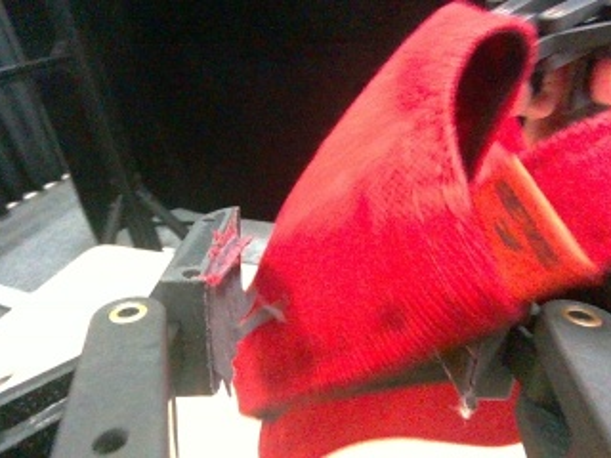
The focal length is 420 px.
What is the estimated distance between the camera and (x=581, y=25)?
0.556 ft

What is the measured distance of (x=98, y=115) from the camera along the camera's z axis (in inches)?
52.79

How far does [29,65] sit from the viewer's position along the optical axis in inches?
44.61

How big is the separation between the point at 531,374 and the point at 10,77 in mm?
1390

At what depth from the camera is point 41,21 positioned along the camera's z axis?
1206 mm

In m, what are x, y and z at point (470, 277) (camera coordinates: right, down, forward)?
(0.033, 0.010, 0.083)

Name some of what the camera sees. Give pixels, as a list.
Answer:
- knit [382,218]

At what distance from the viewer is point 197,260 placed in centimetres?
8.1

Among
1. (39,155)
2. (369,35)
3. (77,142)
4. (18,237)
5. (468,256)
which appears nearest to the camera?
(468,256)

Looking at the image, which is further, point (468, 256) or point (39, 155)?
point (39, 155)

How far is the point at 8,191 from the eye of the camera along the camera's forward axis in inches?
83.69

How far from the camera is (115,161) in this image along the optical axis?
142.7 cm

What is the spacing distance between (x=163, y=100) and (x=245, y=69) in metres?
0.34

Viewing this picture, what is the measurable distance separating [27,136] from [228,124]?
151.0 cm

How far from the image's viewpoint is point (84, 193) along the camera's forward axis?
4.761ft

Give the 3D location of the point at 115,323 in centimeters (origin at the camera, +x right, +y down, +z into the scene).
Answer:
(-3.1, 1.5, 6.6)

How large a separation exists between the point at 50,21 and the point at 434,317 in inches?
60.49

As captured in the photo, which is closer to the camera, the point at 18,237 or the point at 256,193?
the point at 256,193
